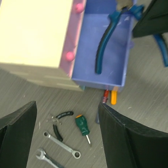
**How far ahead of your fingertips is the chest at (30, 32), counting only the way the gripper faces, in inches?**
7.0 in

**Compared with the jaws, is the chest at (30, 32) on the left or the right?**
left

